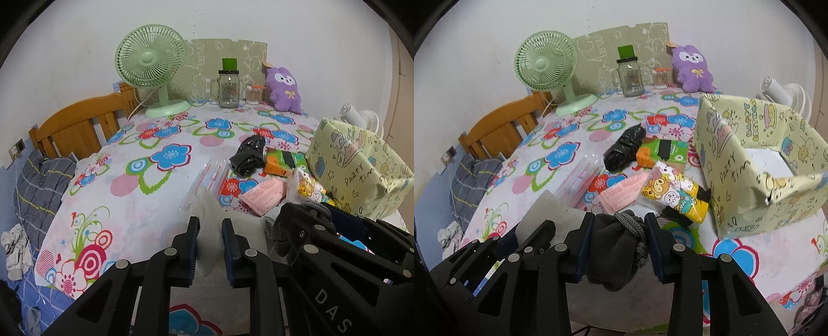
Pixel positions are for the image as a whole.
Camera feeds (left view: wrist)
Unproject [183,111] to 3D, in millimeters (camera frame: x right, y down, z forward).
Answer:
(-87, -244, 515)

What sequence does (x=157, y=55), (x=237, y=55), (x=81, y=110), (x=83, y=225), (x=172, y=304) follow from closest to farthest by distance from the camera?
(x=172, y=304)
(x=83, y=225)
(x=157, y=55)
(x=237, y=55)
(x=81, y=110)

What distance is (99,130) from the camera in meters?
0.660

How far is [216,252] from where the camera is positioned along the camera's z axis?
102mm

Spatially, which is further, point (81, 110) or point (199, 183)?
point (81, 110)

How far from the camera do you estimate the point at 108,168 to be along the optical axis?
11.18 inches

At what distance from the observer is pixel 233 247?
0.263ft

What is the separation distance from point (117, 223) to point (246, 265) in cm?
18.8

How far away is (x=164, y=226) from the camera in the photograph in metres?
0.186

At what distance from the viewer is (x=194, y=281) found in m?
0.136

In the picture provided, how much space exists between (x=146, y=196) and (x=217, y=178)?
108 mm

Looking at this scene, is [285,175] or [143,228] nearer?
[143,228]

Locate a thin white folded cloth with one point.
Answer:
(207, 214)

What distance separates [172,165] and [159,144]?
0.307 ft

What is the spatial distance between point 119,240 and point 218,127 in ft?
1.104

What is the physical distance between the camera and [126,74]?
0.351 m

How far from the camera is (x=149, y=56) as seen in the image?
313 mm

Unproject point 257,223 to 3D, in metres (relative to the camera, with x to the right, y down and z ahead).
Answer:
(0.058, 0.050, 0.179)
